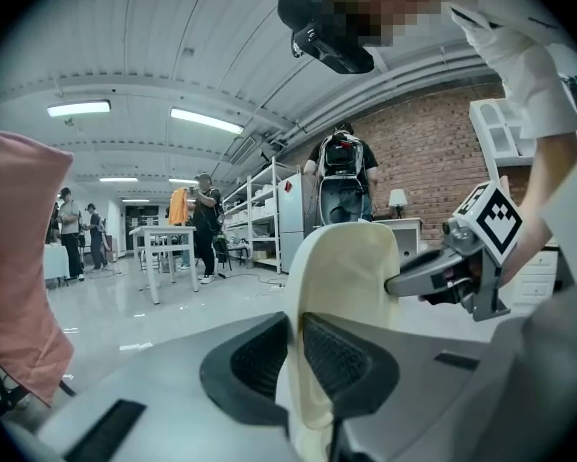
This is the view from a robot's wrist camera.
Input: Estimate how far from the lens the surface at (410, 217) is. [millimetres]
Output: Approximately 1557 millimetres.
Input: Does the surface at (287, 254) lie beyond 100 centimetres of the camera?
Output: Yes.
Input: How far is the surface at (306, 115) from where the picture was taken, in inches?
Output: Around 100.8 inches.
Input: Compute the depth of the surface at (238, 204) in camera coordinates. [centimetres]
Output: Close to 401.5 centimetres.
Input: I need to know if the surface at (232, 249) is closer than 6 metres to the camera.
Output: Yes.
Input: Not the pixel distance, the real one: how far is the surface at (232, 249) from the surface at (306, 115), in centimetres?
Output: approx 305.1 centimetres
